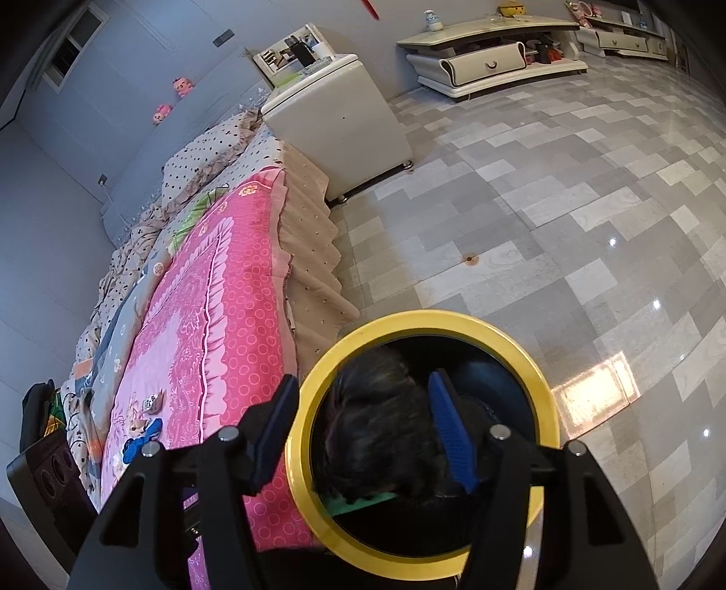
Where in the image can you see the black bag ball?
(377, 431)

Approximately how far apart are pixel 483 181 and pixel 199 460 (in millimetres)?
1151

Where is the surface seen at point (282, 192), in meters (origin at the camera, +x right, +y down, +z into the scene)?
(-0.217, -0.319, 0.690)

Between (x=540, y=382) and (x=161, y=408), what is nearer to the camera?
(x=540, y=382)

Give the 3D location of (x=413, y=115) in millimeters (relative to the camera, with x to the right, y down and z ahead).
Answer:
(325, -1238, 1452)

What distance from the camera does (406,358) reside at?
307 mm

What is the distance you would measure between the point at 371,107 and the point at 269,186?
23.74 inches

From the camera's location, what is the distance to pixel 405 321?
0.287 metres

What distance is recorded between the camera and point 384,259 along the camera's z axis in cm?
98.1

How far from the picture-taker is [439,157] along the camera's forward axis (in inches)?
44.32

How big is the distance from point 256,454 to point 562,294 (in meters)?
0.801

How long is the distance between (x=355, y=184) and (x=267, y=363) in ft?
3.569

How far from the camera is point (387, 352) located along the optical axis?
0.986 feet

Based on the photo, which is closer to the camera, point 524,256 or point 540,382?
point 540,382

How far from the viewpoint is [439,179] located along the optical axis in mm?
1050

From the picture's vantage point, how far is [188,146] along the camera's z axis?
1330 millimetres

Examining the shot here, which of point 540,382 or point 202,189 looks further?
point 202,189

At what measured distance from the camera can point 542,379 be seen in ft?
0.646
